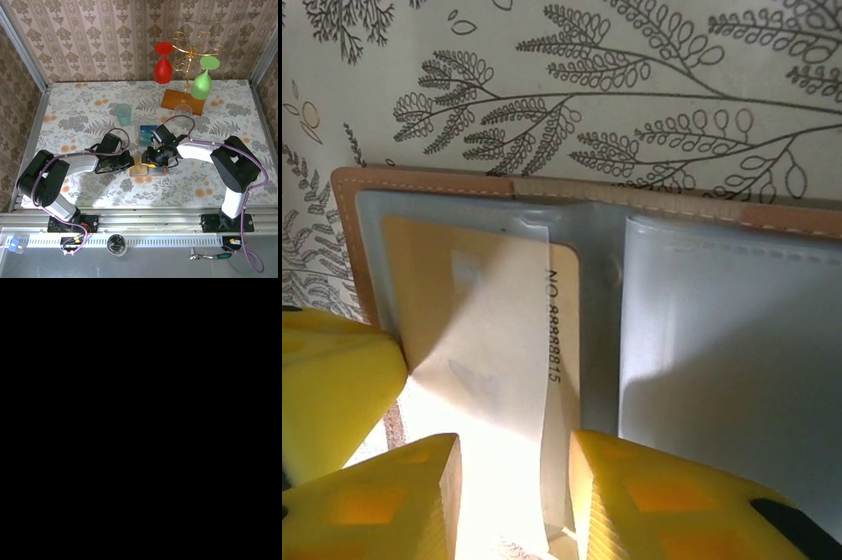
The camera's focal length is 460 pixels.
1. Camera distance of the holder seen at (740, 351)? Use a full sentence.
The camera depth at the holder seen at (740, 351) is 0.074 m.
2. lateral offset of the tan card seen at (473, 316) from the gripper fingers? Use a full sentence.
The sideways correction needed to align the end effector with the tan card seen at (473, 316) is 0.009 m to the left.
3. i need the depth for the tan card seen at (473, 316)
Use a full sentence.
The distance from the camera to the tan card seen at (473, 316) comes out to 0.103 m.
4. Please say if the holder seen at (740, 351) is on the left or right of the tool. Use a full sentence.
To grasp the holder seen at (740, 351), the jaws have to slide right.
